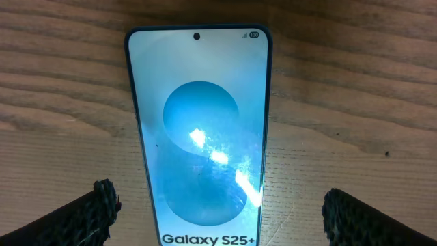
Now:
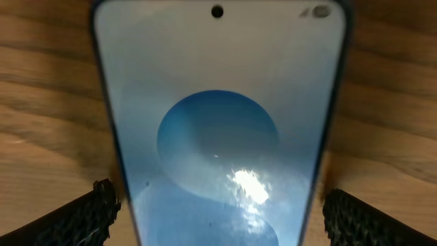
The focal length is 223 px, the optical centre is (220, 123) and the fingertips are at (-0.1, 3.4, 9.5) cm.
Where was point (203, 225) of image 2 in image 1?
[194, 175]
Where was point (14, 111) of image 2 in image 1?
[72, 99]
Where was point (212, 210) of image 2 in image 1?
[199, 163]
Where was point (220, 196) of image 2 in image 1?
[204, 153]
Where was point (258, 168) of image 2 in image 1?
[227, 132]
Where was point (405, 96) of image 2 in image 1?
[318, 83]
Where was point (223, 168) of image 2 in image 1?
[205, 133]
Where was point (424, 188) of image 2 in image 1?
[343, 147]
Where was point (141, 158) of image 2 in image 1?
[152, 127]
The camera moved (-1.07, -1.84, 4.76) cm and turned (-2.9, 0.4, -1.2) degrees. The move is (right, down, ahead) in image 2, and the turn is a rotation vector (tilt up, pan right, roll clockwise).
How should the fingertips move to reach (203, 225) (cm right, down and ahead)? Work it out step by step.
Match in image 1: (194, 175)
Lens distortion: small
Without the rotation = (194, 175) rotated by (2.9, -0.4, 1.2) degrees = (192, 163)
Disparity in y = 163 - 225 = -62 px
Pixels from centre = 163 - 123 = 40 px
Depth = (focal length * move down - pixels from centre * move ahead) / disparity = (223 * (-1.84) - 40 * 4.76) / (-62) = (-410.32 - 190.4) / (-62) = -600.72 / (-62) = 9.7 cm
Right of the camera = (x - centre x) * depth / focal length = (203 - 220) * 9.7 / 223 = -0.7 cm
Down from the camera = (y - centre y) * depth / focal length = (225 - 123) * 9.7 / 223 = 4.4 cm
Offset = (right, down, depth) - fingertips = (-0.7, 4.4, 9.7) - (-0.1, 3.4, 9.5) = (-0.6, 1.0, 0.2) cm
Between the fingers? maybe
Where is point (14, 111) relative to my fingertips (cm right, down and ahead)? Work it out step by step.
Match in image 1: (72, 99)
Lens distortion: small
Without the rotation = (72, 99) rotated by (2.9, -0.4, 1.2) degrees = (69, 84)
Disparity in x = 69 - 14 = 55 px
Pixels from centre = 69 - 220 = -151 px
Depth = (focal length * move right - pixels from centre * move ahead) / disparity = (223 * (-1.07) - (-151) * 4.76) / 55 = (-238.61 - (-718.76)) / 55 = 480.15 / 55 = 8.7 cm
Right of the camera = (x - centre x) * depth / focal length = (14 - 220) * 8.7 / 223 = -8.0 cm
Down from the camera = (y - centre y) * depth / focal length = (111 - 123) * 8.7 / 223 = -0.5 cm
Offset = (right, down, depth) - fingertips = (-8.0, -0.5, 8.7) - (-0.1, 3.4, 9.5) = (-7.9, -3.9, -0.8) cm
Between the fingers? no
